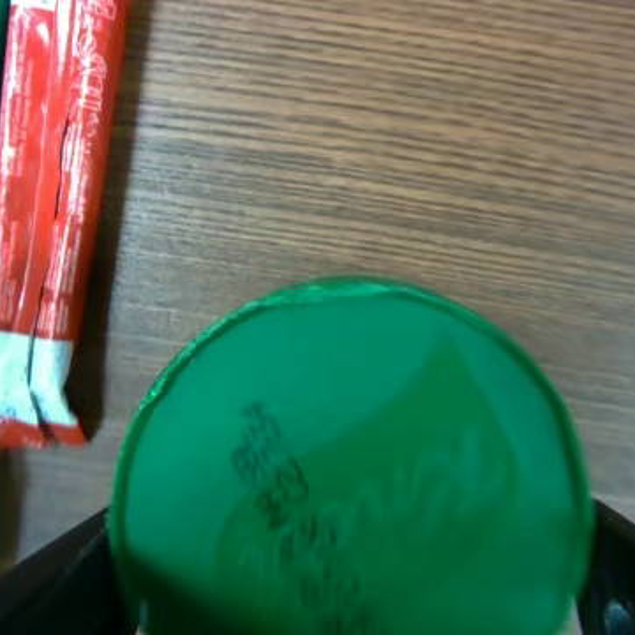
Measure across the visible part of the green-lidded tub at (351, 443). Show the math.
Physical span ≈ 6.2 cm
Edge pixels: (120, 455), (582, 455)
Span in the image = 582 - 120 = 462 px
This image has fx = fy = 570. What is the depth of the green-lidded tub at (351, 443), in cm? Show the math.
Depth = focal length * physical span / span in the image = 570 * 6.2 / 462 = 7.6 cm
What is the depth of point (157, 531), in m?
0.075
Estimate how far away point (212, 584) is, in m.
0.074
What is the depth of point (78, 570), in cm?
7.1
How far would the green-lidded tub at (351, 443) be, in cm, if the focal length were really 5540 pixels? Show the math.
Depth = focal length * physical span / span in the image = 5540 * 6.2 / 462 = 74.3 cm
